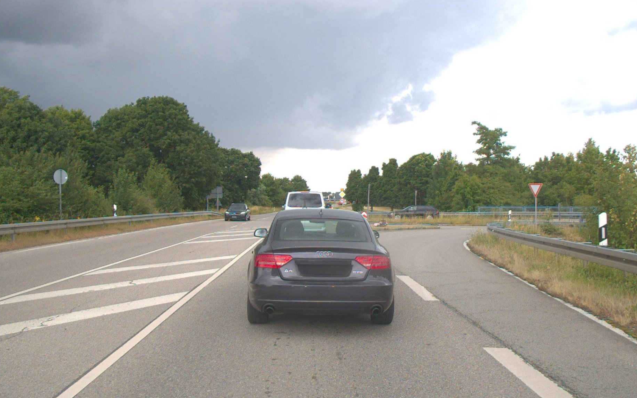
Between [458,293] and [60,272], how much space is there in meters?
8.21

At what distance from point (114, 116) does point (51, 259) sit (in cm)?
5003

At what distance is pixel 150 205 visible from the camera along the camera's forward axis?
40.7 m

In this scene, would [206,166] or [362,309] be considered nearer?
[362,309]

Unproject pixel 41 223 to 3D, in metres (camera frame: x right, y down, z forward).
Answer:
(-11.18, 0.94, 22.72)

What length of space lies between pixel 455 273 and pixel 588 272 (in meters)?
2.69

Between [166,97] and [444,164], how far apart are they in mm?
38348

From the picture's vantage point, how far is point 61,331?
6.47 m

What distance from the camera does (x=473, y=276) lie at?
1165cm

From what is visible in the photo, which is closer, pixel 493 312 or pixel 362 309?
pixel 362 309

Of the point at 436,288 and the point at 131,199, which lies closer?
the point at 436,288

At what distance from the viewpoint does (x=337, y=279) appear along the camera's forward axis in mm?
6021

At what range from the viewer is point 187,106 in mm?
62250

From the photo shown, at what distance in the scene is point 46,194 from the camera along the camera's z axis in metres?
23.1

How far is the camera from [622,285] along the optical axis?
8803 millimetres

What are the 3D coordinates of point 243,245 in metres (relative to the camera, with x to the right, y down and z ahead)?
(-2.64, 1.57, 19.63)

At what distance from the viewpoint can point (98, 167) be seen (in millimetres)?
55495

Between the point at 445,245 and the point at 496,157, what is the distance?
42182 mm

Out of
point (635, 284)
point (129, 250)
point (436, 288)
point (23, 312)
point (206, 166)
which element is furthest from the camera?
point (206, 166)

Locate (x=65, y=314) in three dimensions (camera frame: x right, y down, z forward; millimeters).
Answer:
(-3416, 1482, 7576)

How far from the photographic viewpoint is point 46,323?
6.90 metres

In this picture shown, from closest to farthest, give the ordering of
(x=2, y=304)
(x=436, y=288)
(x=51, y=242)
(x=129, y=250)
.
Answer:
1. (x=2, y=304)
2. (x=436, y=288)
3. (x=129, y=250)
4. (x=51, y=242)

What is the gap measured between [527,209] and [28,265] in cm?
5218
